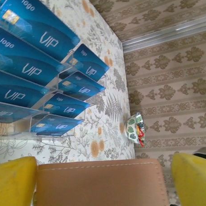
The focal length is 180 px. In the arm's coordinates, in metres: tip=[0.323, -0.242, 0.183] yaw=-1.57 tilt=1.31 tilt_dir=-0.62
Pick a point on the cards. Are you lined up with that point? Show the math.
Cards: pixel (23, 70)
Going straight down, the gripper lands at: (104, 163)
Offset right in the image ≈ 0.007 m, after correcting for the viewing angle (in raw pixels, the point is left of the landing spot)
Offset up in the image ≈ 0.095 m
Image right, in the arm's axes = (cos(yaw), sin(yaw)) = (cos(-1.57), sin(-1.57)) = (0.001, -1.000)
Image up, in the arm's axes = (-sin(yaw), cos(yaw)) = (1.000, 0.001)
Move = offset right · image right + offset up · image up = 0.007 · (0.001, -1.000) + 0.095 · (1.000, 0.001) = (0.095, -0.007) m
New position = tip + move = (0.323, -0.242) + (0.095, -0.007) = (0.418, -0.249) m
Length of the move = √(0.095² + (-0.007)²) = 0.095 m
Lined up (within 0.02 m)? 0.095 ≥ 0.02, so no
